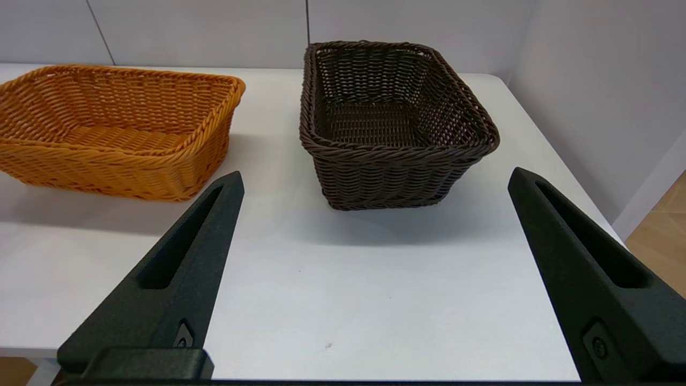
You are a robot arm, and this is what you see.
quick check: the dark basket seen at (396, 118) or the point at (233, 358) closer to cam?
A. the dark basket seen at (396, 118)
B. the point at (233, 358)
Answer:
B.
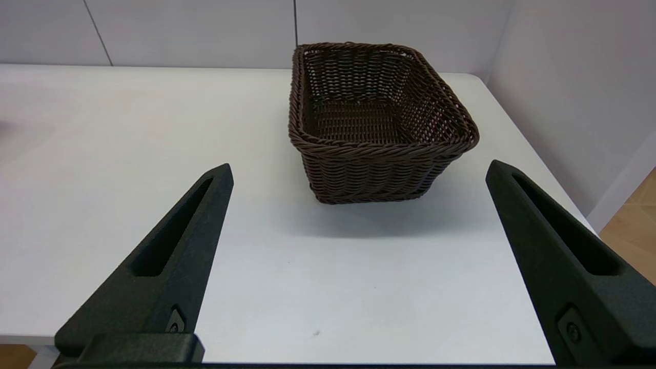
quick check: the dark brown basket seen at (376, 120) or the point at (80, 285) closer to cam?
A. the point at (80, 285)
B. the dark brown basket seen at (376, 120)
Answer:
A.
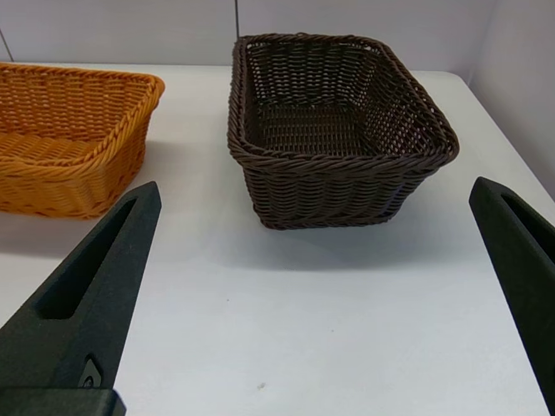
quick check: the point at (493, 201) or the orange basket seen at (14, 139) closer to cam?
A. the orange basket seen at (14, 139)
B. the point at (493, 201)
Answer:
B.
